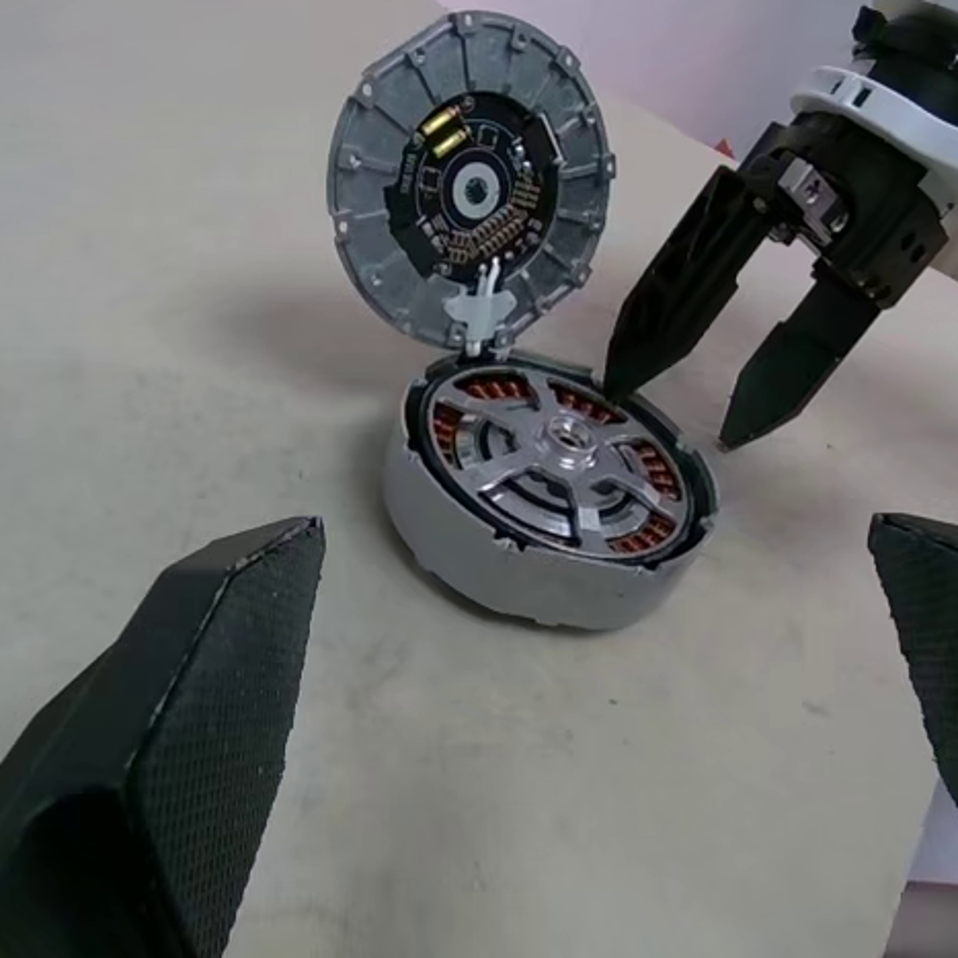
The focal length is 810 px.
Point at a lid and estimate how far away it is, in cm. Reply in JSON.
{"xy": [472, 163], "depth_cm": 22.6}
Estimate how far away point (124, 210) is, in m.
0.302
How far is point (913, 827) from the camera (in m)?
0.203
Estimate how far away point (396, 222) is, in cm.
22.0
